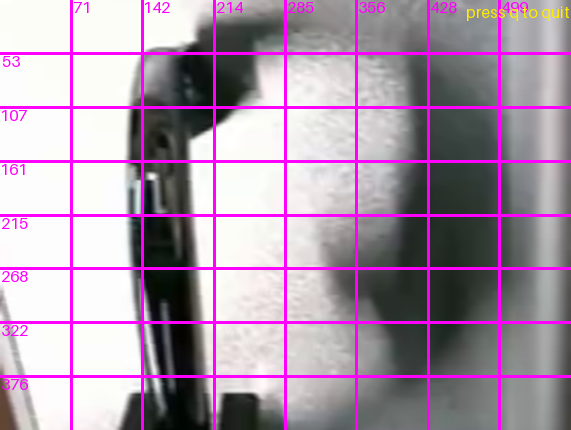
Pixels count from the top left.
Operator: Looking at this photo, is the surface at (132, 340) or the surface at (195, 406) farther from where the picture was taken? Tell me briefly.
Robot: The surface at (132, 340), I'd say.
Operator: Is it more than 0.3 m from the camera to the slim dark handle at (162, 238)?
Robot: no
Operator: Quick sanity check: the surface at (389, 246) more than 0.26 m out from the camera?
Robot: no
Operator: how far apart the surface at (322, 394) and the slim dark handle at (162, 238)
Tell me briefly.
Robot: About 0.075 m apart.
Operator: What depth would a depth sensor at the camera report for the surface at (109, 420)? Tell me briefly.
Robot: Somewhere near 0.201 m.
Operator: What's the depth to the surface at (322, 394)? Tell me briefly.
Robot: Its depth is about 0.192 m.
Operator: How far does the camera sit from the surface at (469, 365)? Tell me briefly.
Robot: It's about 0.176 m away.
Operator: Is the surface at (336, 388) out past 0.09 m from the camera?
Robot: yes
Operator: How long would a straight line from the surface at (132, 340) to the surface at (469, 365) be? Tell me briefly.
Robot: Somewhere around 0.078 m.
